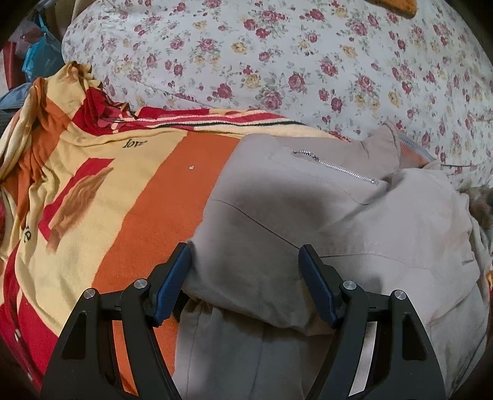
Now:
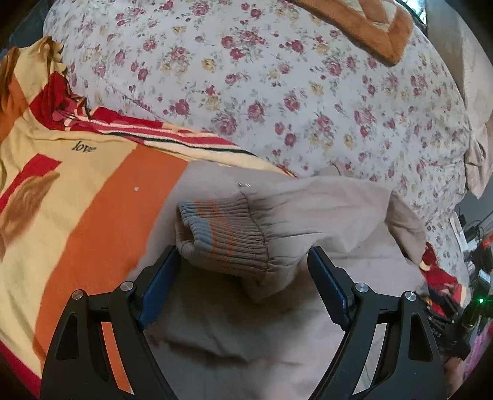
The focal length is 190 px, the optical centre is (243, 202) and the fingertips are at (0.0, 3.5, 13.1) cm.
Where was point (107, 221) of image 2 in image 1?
[163, 199]
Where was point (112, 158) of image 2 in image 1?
[164, 147]
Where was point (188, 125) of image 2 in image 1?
[234, 106]
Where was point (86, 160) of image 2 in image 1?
[138, 152]
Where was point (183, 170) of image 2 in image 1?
[235, 146]
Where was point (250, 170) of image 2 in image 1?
[304, 138]
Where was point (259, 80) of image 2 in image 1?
[292, 52]
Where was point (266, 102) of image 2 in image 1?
[304, 71]
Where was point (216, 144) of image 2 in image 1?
[266, 119]
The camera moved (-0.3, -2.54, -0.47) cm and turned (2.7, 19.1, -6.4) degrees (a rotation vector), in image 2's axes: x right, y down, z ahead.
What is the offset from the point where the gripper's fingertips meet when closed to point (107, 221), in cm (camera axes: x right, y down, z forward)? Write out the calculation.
In image 1: (163, 199)
Lens distortion: too large to triangulate
Depth by eye ≈ 14.4 cm
Right of the camera ≈ -12.8 cm
Down from the camera ≈ 1.8 cm
Offset = (right, down, depth) - fingertips = (-12.8, 1.8, 14.4) - (0.0, 3.5, 13.1) = (-12.8, -1.7, 1.3) cm
Between the fingers? no
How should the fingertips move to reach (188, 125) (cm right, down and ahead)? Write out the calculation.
In image 1: (234, 106)
Lens distortion: too large to triangulate
Depth by eye ≈ 26.5 cm
Right of the camera ≈ -8.4 cm
Down from the camera ≈ -11.7 cm
Offset = (right, down, depth) - fingertips = (-8.4, -11.7, 26.5) - (0.0, 3.5, 13.1) = (-8.4, -15.2, 13.4) cm
Between the fingers? no
